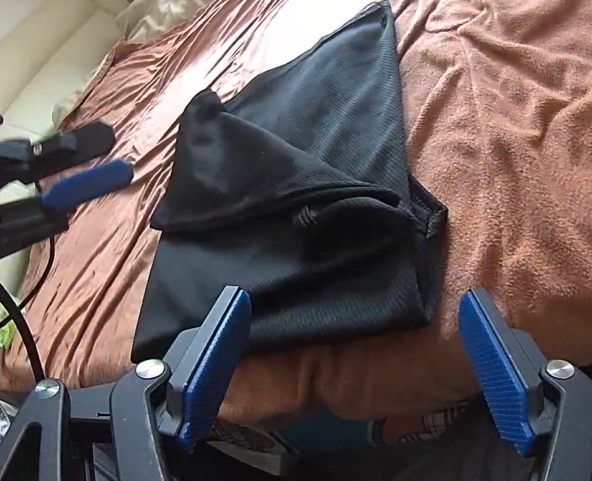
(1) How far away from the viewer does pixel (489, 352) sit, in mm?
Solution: 86mm
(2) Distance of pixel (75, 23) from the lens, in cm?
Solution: 144.2cm
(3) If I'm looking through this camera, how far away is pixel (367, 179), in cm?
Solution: 21.0cm
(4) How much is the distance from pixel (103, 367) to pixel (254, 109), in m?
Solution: 0.320m
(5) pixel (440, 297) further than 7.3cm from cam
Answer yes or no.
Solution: yes
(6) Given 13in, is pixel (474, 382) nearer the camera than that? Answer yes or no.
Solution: yes
